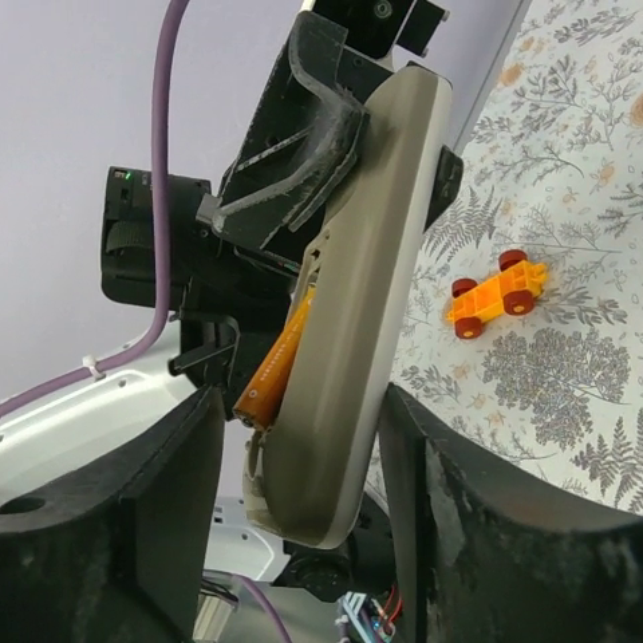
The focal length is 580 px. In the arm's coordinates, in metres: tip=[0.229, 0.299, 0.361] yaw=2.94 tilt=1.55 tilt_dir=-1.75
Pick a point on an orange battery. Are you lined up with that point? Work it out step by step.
Orange battery: at (260, 402)
Going straight down, the gripper lands at: (299, 399)
Offset right in the image ≈ -0.005 m
Offset up in the image ≈ -0.001 m
Image right, in the arm's axes = (cos(yaw), sin(yaw)) = (cos(2.94), sin(2.94)) = (-0.980, 0.200)
Image up, in the arm's axes = (-sin(yaw), cos(yaw)) = (-0.200, -0.980)
Move = offset right × image right + offset up × image up = -0.005 × (-0.980, 0.200) + (-0.001) × (-0.200, -0.980) = (0.005, 0.000) m
New position = tip + move = (0.229, 0.299) + (0.005, 0.000) = (0.234, 0.299) m
Distance to move = √(0.005² + 0.000²) = 0.005 m
Lined up (within 0.02 m)? 0.005 < 0.02, so yes
